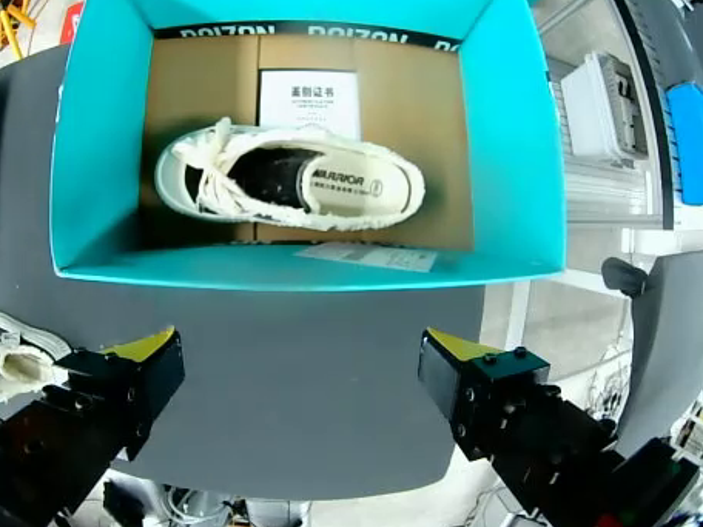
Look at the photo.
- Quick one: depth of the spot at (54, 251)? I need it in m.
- Roughly 0.164m.
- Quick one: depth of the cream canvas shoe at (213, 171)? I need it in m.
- Roughly 0.240m.
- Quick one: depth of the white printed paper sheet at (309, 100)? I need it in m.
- Roughly 0.325m.
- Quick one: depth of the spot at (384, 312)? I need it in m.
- Roughly 0.367m.
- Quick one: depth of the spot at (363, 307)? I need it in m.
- Roughly 0.363m.
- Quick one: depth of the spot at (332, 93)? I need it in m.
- Roughly 0.327m.
